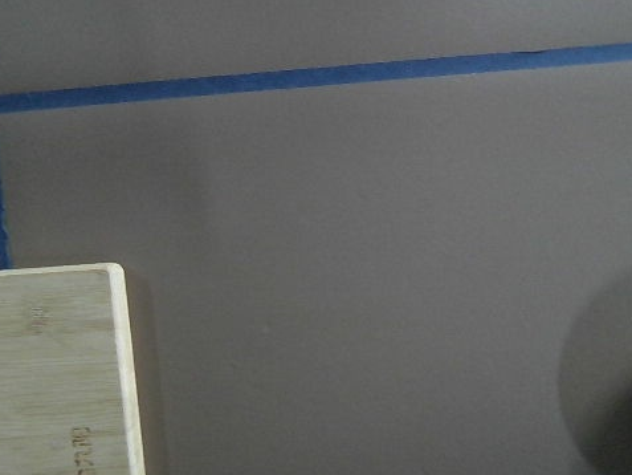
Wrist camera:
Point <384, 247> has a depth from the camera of 34.7cm.
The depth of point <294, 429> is 35.0cm.
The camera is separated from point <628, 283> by 34.6cm.
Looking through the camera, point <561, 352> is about 34.7cm away.
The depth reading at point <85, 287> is 33.3cm.
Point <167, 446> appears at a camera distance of 35.0cm.
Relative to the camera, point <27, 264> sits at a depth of 34.8cm.
